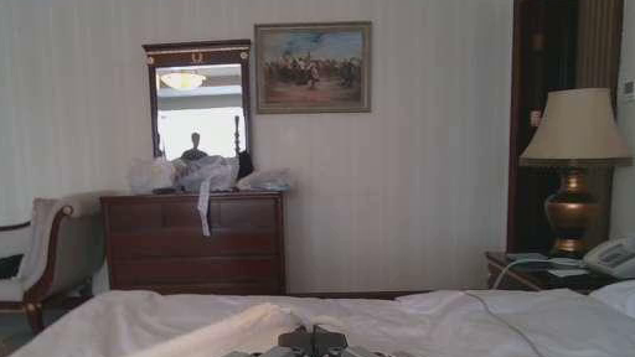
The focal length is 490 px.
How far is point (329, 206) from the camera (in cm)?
354.4
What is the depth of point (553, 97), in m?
2.11
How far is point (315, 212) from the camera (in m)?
3.56
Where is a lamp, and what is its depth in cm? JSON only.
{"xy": [578, 138], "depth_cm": 198.9}
